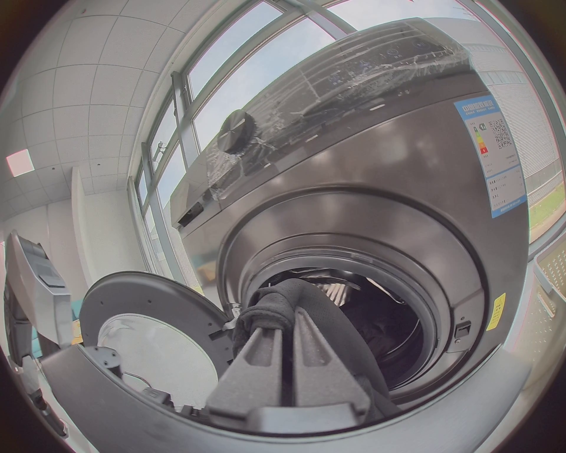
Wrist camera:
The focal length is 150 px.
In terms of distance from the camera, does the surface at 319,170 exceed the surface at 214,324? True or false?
false
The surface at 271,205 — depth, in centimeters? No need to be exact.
approximately 19cm
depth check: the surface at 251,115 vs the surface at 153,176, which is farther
the surface at 153,176
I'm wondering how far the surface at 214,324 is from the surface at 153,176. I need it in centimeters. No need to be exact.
approximately 279cm
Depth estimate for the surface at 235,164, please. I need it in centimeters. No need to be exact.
approximately 18cm
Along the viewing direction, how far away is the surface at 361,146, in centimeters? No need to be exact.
approximately 12cm
